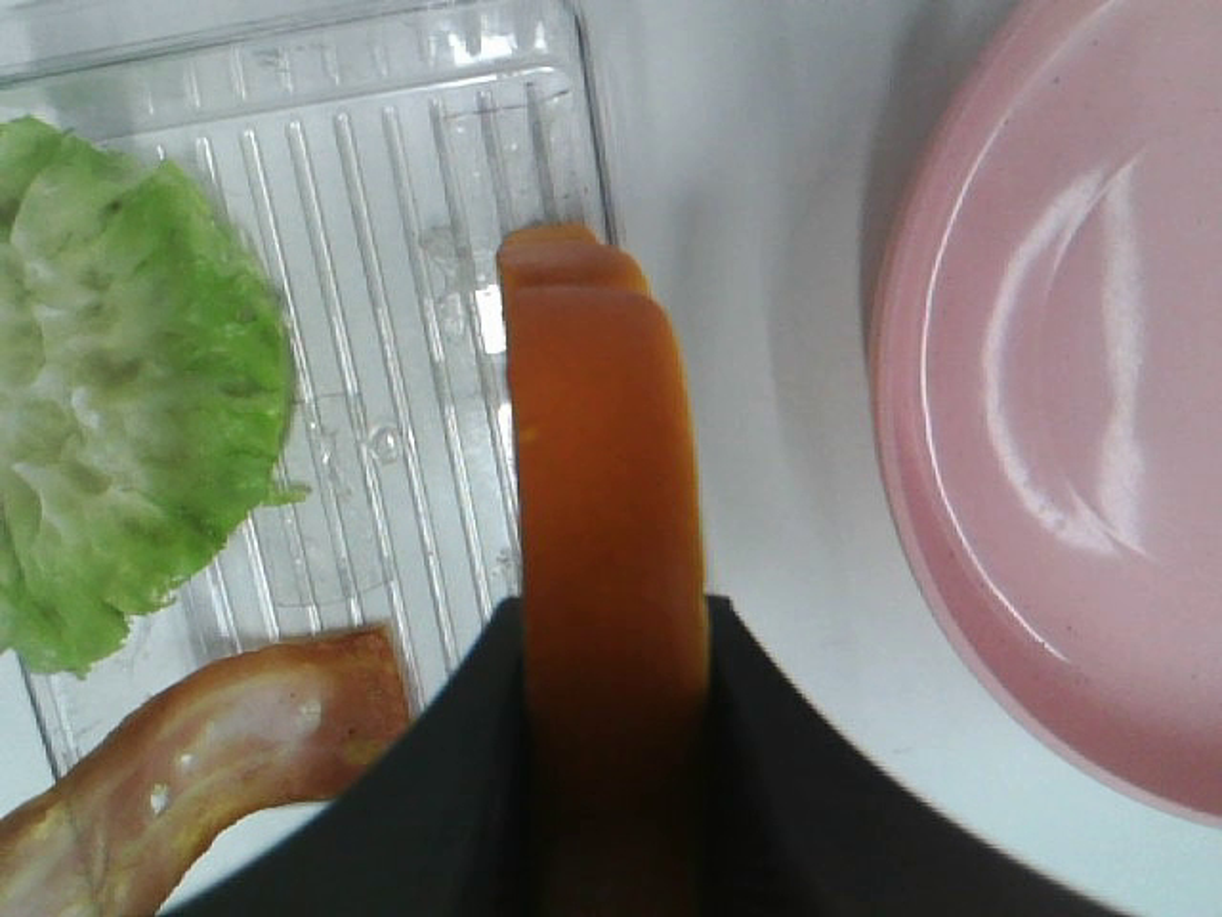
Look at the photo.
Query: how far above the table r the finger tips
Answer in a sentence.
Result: The drop is 4.4 inches.
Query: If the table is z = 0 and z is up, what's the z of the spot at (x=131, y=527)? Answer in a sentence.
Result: Its height is 0.8 inches.
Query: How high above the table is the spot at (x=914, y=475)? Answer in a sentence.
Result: Its height is 0.6 inches.
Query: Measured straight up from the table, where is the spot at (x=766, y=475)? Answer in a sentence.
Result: Its height is 0.0 inches.
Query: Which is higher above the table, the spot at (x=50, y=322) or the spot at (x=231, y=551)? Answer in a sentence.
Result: It's the spot at (x=50, y=322).
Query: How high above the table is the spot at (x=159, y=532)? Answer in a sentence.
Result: It's 0.6 inches up.
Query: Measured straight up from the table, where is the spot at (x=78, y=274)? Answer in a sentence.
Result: It's 0.9 inches up.
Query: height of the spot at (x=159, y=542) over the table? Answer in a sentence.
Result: It's 0.6 inches up.
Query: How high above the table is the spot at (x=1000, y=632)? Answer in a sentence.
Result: Its height is 0.6 inches.
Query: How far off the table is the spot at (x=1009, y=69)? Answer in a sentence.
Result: It's 0.8 inches up.
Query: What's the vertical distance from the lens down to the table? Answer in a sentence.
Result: It's 8.8 inches up.
